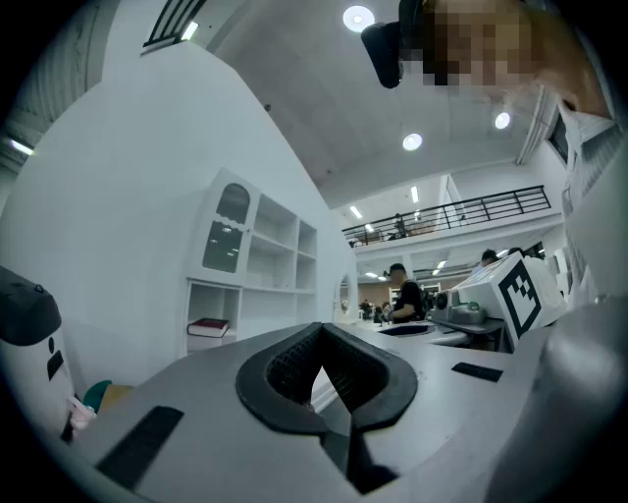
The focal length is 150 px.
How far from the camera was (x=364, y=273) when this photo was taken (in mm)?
5812

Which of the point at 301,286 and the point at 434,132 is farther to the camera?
the point at 434,132

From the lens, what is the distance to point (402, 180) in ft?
13.929

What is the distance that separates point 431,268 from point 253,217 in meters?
6.611

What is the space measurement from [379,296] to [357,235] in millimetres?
3293

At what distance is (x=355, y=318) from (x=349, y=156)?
4.903m

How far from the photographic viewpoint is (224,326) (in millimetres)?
591

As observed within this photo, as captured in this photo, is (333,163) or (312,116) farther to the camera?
(333,163)

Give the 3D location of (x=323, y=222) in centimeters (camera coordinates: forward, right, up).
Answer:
(204.6, 8.1, 39.4)

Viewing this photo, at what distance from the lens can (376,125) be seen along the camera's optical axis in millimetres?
3372

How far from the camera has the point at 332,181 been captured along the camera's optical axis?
548.8 cm

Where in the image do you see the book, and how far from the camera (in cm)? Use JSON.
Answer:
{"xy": [208, 327], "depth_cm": 52.3}

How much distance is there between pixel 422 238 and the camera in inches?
141.21

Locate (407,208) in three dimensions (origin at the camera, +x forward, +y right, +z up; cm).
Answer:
(602.5, 410.5, 191.0)

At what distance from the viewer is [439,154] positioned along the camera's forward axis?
3571mm

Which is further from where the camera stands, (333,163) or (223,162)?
(333,163)

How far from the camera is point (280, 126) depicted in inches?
135.66

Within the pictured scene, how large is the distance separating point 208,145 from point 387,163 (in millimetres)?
5376
